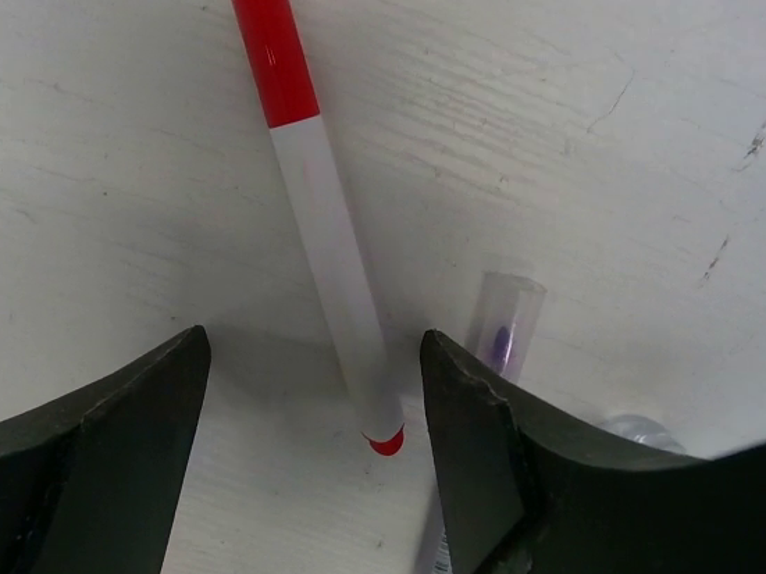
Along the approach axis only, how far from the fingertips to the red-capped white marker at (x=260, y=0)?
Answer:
1.5 inches
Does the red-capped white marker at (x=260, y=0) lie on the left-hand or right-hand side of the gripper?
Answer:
left
